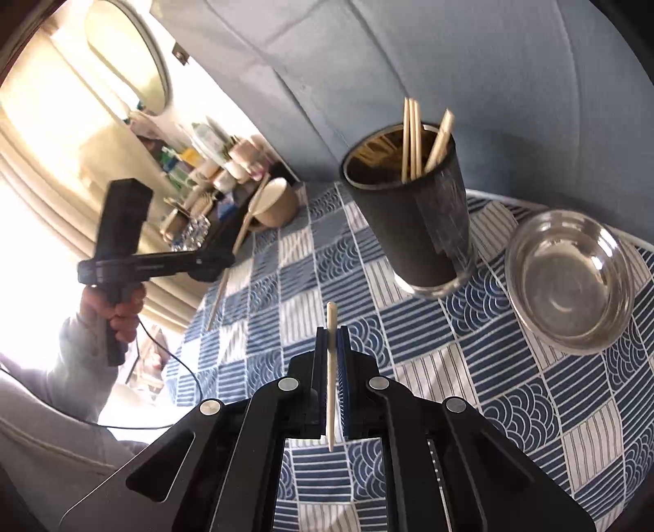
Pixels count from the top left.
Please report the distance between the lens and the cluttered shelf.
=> approximately 707mm
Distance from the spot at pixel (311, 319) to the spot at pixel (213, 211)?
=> approximately 484mm
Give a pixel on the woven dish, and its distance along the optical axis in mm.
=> not visible
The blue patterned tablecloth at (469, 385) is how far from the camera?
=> approximately 199mm
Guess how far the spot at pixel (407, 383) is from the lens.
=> approximately 236mm
